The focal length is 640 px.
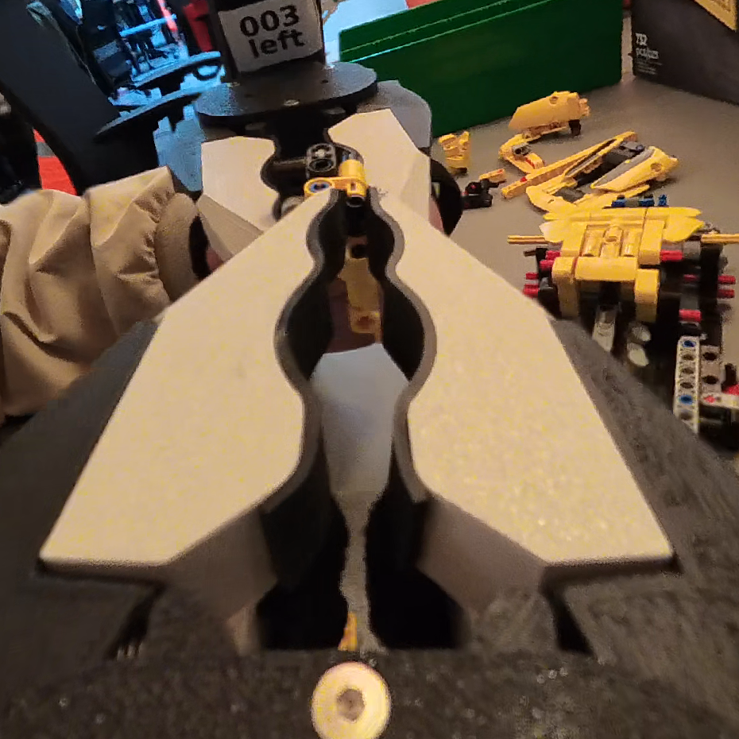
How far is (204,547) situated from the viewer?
0.225 feet

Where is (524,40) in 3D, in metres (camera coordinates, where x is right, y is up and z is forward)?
(0.149, 0.319, 0.574)

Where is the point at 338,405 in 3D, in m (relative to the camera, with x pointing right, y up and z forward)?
(-0.017, -0.016, 0.357)

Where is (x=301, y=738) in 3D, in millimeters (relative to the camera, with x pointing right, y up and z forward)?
(-5, -27, 53)

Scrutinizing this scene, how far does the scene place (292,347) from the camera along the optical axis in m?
0.096

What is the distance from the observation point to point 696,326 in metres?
0.273

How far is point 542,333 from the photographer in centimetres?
9.4

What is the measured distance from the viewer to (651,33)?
556 millimetres

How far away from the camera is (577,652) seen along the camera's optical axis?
65 millimetres

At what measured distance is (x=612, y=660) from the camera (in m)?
0.061

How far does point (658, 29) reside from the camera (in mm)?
547

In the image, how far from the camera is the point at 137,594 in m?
0.066
